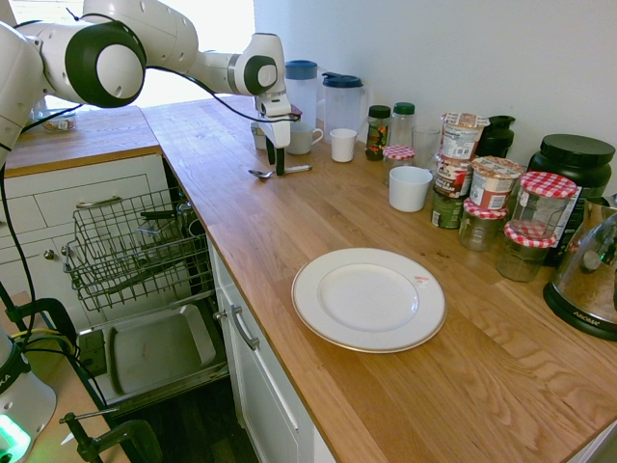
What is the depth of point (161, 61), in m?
0.628
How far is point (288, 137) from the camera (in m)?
0.935
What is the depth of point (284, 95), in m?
0.945
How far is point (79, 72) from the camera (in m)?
0.475
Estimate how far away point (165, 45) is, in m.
0.607
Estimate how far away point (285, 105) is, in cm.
91.5
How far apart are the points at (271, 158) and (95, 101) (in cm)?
61.8
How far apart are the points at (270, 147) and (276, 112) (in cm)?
18.3
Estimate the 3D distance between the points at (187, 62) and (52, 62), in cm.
22.6
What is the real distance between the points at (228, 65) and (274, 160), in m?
0.326
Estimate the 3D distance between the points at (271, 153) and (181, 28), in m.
0.491
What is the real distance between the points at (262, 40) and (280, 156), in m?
0.280
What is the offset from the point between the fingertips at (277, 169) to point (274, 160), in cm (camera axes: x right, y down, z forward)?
-1.1, -3.0, 2.7
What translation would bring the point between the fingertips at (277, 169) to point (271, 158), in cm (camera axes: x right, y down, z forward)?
-1.9, -3.5, 2.1
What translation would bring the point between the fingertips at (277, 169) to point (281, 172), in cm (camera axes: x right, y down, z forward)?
1.4, 1.6, -4.5
